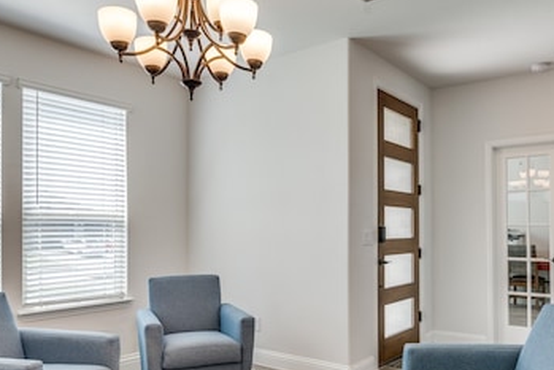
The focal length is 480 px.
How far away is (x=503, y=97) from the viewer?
4.69 metres

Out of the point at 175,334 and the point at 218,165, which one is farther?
the point at 218,165

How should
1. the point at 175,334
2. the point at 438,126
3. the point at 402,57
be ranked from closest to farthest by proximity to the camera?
the point at 175,334 < the point at 402,57 < the point at 438,126

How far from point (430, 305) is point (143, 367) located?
3.04 meters

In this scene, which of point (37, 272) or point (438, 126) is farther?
point (438, 126)

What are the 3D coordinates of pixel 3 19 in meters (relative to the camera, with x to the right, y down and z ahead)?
(-1.93, -1.15, 3.63)

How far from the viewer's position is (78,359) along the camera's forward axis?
9.04ft

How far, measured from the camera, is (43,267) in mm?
3736

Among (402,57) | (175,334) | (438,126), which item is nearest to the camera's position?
(175,334)

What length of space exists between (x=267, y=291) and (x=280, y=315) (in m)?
0.24

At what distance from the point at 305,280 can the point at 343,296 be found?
1.29 feet

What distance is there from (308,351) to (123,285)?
5.74 ft

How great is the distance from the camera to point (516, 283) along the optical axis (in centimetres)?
454

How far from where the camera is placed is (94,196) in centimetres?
411

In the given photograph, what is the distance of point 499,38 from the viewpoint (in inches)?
150

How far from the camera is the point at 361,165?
3.87 meters

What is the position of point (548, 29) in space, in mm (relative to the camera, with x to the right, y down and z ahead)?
(2020, -1137, 3605)

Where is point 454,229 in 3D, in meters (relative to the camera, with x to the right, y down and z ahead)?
(1.85, 0.47, 4.86)

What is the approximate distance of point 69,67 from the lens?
4047 mm

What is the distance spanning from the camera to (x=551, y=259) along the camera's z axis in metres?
4.33

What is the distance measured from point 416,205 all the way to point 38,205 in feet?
11.1

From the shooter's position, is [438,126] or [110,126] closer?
[110,126]

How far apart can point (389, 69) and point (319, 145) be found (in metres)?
1.08
